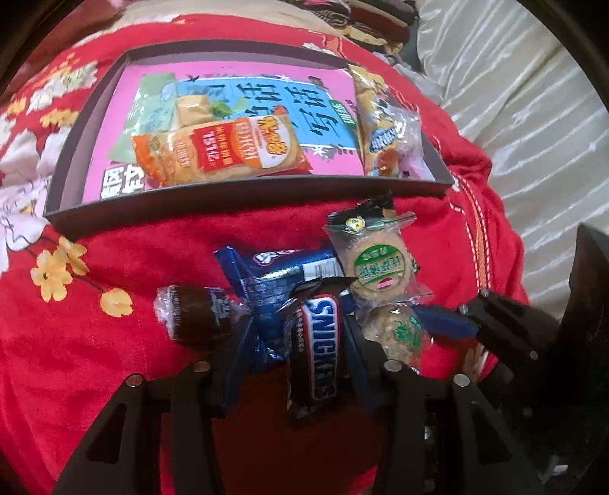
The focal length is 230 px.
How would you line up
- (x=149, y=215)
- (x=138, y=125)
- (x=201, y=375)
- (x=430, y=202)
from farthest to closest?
(x=430, y=202), (x=138, y=125), (x=149, y=215), (x=201, y=375)

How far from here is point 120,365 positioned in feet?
0.250

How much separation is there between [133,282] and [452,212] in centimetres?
26.4

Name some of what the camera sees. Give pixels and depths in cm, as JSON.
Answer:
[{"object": "dark tray", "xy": [243, 200], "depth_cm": 11.0}, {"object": "red floral blanket", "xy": [113, 381], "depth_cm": 7.2}, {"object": "blue packet", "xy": [266, 282], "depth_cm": 10.3}, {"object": "orange snack bag", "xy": [216, 152], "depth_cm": 10.6}, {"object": "round green-label cake", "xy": [377, 267], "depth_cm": 10.8}, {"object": "dark wrapped candy", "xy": [197, 316], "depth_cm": 8.9}]

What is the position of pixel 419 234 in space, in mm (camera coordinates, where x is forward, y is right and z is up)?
(174, 98, 22)

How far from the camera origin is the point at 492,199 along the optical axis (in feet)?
0.970

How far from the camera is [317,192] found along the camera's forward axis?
0.413 feet

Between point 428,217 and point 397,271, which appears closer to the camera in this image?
point 397,271

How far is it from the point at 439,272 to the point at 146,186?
0.216 m

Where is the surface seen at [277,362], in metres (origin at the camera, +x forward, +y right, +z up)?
(0.102, -0.010, -0.047)

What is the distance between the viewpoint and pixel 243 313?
0.105 meters

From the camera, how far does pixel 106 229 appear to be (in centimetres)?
8.4

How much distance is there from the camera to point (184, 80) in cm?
15.5

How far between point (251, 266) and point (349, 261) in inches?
1.83

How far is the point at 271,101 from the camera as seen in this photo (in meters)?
0.174

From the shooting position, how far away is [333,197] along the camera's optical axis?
135 millimetres

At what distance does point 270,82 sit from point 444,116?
33.7 centimetres

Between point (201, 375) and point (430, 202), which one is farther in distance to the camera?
point (430, 202)
